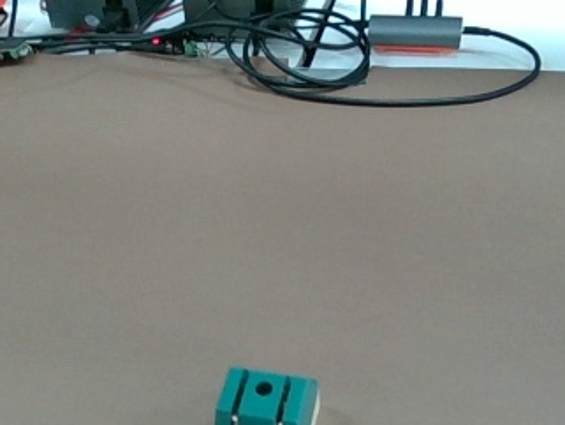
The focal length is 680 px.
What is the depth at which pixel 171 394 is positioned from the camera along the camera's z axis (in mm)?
387

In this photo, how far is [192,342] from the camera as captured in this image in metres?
0.418

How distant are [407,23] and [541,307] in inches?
15.24

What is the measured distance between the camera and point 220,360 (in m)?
0.406

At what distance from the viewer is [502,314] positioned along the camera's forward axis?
428mm

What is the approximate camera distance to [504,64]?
690 millimetres

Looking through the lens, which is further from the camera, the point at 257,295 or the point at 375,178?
the point at 375,178

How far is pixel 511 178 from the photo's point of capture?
1.772 feet

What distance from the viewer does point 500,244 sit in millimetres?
480

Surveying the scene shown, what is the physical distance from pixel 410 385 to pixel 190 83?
0.414 m

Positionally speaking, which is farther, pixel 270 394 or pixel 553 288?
pixel 553 288

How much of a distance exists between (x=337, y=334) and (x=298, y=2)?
18.83 inches

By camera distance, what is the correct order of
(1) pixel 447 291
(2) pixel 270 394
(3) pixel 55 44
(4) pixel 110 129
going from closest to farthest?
(2) pixel 270 394, (1) pixel 447 291, (4) pixel 110 129, (3) pixel 55 44

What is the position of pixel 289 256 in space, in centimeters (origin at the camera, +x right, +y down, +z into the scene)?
(0.4, 3.1, 47.9)

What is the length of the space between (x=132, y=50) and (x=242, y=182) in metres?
0.290

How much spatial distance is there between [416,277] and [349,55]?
1.084 feet

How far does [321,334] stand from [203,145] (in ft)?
0.795

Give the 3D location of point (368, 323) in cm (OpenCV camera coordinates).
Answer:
(5.3, 6.9, 42.5)

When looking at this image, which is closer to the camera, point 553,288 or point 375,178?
point 553,288

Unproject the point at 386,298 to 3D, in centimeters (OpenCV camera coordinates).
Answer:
(6.6, 5.6, 44.2)

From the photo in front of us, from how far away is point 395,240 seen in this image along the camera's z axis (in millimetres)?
488

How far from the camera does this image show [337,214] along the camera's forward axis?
0.515m

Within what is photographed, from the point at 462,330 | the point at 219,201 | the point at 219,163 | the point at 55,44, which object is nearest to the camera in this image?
the point at 462,330
